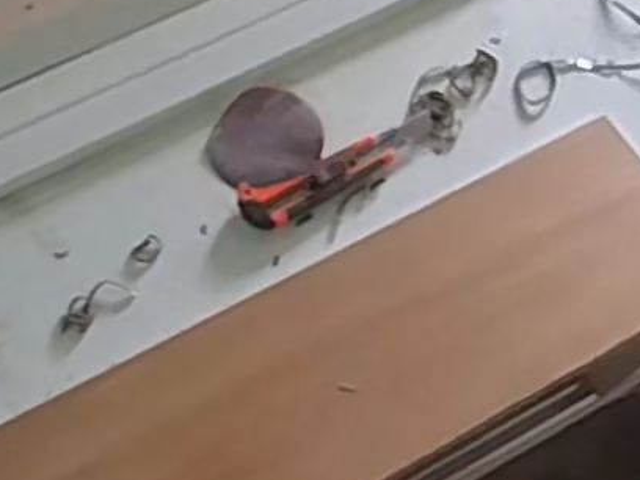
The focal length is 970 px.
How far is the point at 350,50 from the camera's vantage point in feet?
2.863

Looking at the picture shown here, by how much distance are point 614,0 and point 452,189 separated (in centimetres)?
25.6

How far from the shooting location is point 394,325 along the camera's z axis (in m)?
0.762

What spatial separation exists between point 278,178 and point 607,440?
0.980 m

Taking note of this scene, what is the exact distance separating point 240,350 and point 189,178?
0.161m

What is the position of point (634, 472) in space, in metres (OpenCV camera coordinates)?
(0.485, 0.360, 1.532)

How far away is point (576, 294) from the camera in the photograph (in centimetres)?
76.5

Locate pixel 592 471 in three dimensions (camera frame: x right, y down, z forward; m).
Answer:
(0.423, 0.360, 1.540)

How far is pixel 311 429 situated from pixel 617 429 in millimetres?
982

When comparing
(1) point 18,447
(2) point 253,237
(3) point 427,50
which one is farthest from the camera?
(3) point 427,50

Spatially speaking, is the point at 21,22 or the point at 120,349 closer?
the point at 120,349

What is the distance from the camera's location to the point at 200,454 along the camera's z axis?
27.84 inches

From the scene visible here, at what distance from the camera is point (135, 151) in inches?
32.25

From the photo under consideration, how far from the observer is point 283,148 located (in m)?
0.826

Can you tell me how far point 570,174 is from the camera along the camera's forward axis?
82.0 cm

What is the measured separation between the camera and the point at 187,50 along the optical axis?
33.30 inches

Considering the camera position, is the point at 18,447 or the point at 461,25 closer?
the point at 18,447

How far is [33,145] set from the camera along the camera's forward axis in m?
0.806

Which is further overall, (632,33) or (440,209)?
(632,33)

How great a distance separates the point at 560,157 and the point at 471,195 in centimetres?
8.5

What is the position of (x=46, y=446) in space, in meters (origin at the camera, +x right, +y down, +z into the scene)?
(-0.196, 0.148, 0.682)

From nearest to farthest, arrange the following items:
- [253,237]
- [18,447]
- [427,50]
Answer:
[18,447]
[253,237]
[427,50]

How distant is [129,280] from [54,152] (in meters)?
0.133
